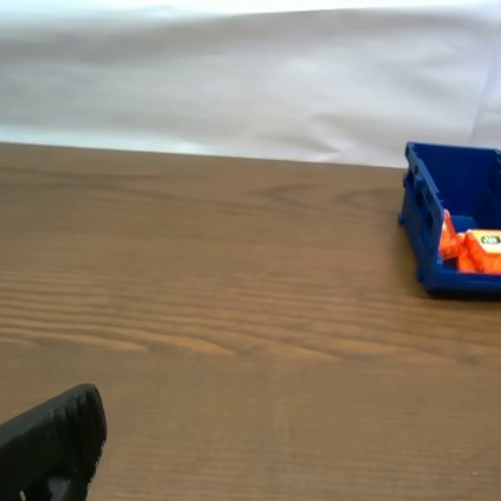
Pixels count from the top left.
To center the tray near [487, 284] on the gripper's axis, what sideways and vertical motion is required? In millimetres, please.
The gripper should go 128 millimetres to the right and 115 millimetres down.
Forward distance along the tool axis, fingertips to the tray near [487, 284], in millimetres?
Approx. 256 millimetres.
